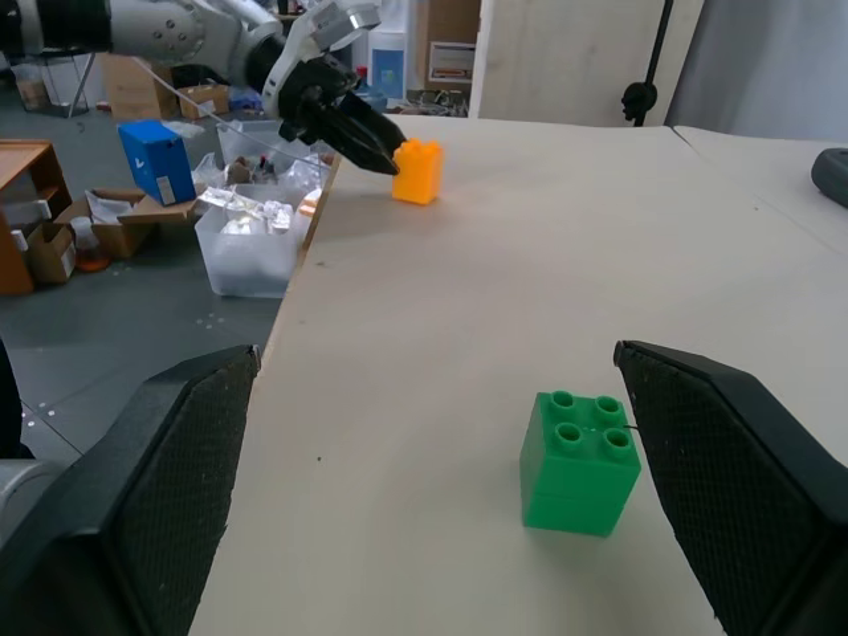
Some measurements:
Query: If you measured the orange cube at (x=418, y=172) with a tape, what would you get along its longest side? Tell me briefly.
Result: Maybe 5.0 centimetres.
Query: Estimate how far from the lens the green cube at (x=579, y=463) is. Tell me briefly.
Result: About 17.0 centimetres.
Query: What's the depth to the orange cube at (x=418, y=172)? Tell me briefly.
Result: Depth: 40.7 centimetres.
